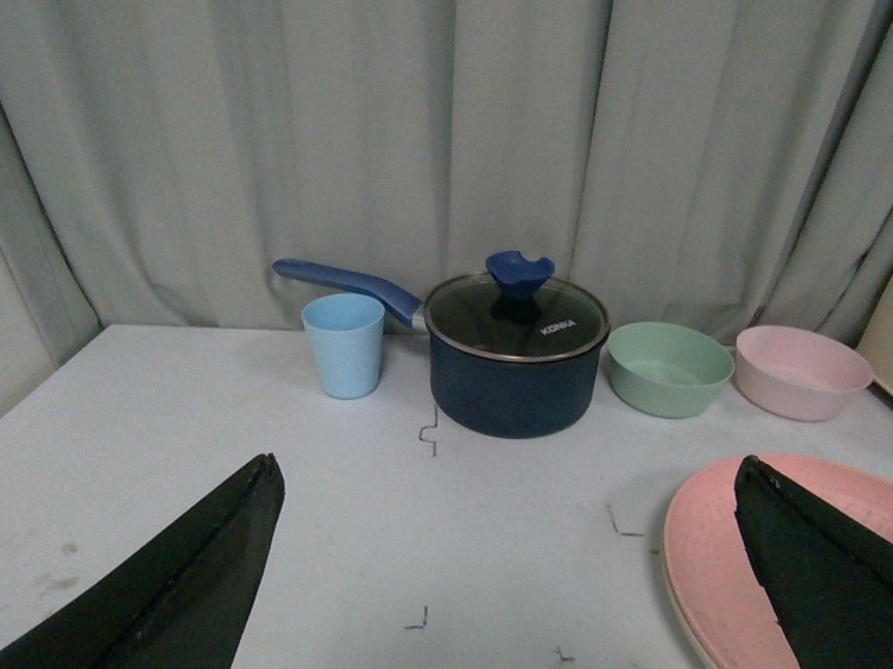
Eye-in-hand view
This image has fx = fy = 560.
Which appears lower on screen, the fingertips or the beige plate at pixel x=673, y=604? the beige plate at pixel x=673, y=604
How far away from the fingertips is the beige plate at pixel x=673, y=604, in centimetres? 30 cm
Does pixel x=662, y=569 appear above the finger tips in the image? no
